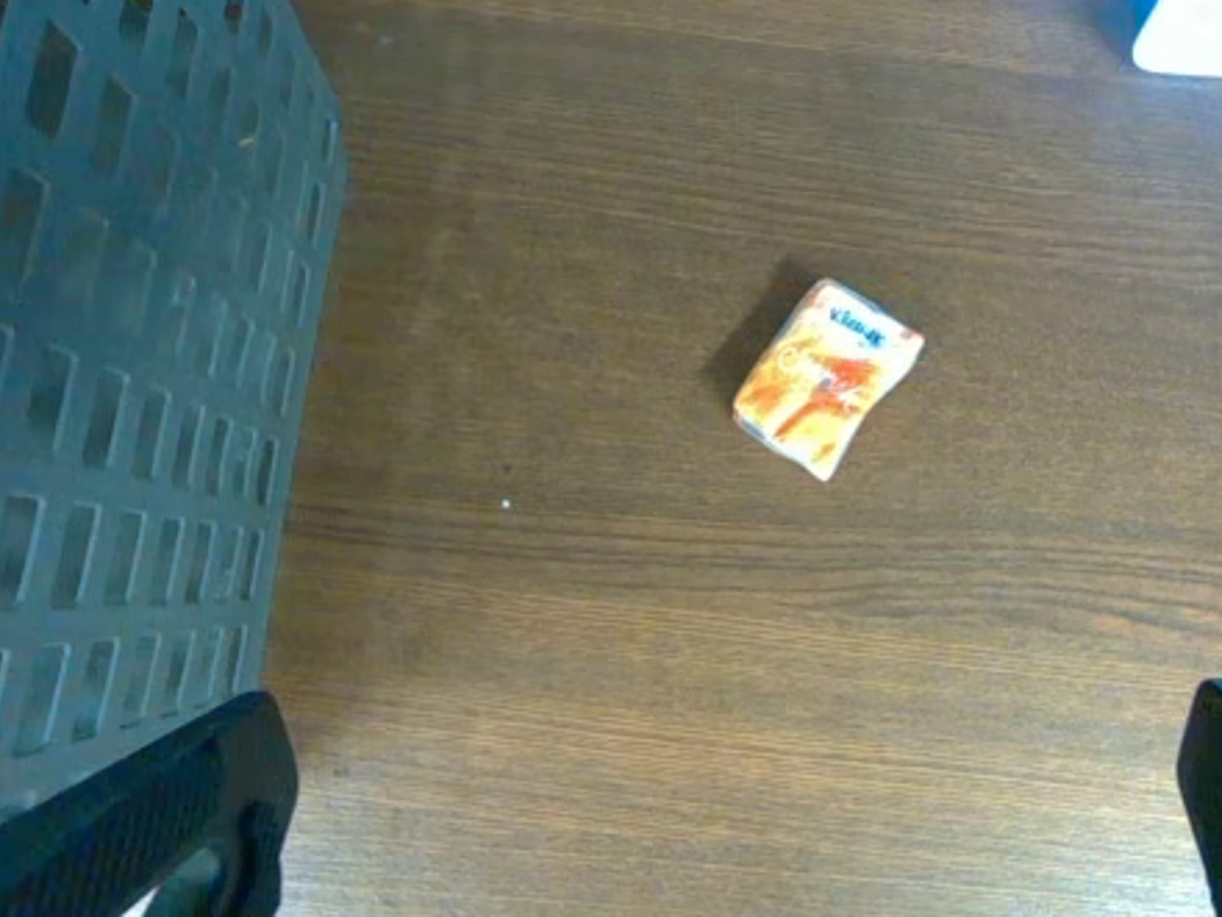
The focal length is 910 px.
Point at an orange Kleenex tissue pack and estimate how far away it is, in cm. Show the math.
Position in the image: (842, 351)
Edge pixels: (774, 448), (876, 305)
Apparent span = √((876 - 774)² + (448 - 305)²) = 176 px
True span ≈ 7.9 cm
Distance from the camera = focal length × true span / apparent span = 910 × 7.9 / 176 = 40.8 cm
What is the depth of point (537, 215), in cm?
43.5
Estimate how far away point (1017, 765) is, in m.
0.391
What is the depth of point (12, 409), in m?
0.212
